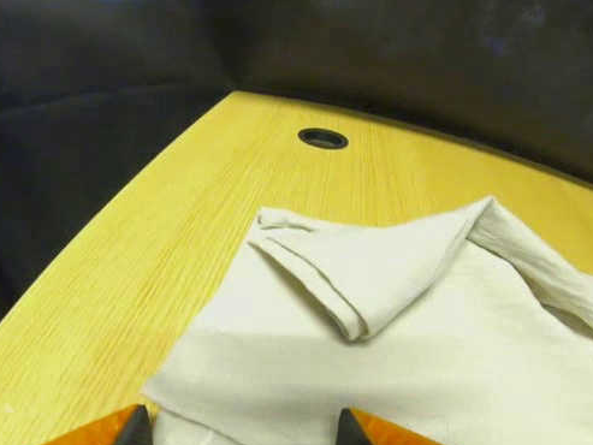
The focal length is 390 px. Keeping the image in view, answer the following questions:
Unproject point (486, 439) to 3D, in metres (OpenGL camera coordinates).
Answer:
(0.091, -0.108, -0.134)

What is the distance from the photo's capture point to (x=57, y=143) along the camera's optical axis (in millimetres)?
431

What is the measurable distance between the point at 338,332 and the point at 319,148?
0.820ft

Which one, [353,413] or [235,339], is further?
[235,339]

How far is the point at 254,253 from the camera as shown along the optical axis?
22.3cm

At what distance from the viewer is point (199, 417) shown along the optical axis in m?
0.128

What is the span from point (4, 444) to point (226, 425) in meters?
0.094

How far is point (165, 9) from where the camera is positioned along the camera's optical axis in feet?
1.191

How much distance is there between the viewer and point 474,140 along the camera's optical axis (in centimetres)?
48.6

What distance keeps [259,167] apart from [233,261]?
139 mm

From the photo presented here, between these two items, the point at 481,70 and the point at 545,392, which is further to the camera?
the point at 481,70

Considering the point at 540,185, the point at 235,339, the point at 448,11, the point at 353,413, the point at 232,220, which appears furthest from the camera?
the point at 540,185

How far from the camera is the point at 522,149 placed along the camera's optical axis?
477 mm

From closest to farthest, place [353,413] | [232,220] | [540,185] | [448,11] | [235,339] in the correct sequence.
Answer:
[353,413] → [235,339] → [232,220] → [448,11] → [540,185]

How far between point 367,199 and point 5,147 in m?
0.460

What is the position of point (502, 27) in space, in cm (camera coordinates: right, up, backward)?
(24.6, 26.2, -34.8)

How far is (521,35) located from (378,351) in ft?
1.434

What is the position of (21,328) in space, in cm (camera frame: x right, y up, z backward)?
(-13.5, -5.8, -14.8)

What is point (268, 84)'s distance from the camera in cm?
46.8

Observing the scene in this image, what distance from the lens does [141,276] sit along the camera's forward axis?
0.197 metres

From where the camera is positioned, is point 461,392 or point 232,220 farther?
point 232,220

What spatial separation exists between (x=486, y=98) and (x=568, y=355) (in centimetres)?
37.2

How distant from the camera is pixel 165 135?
1.571 feet
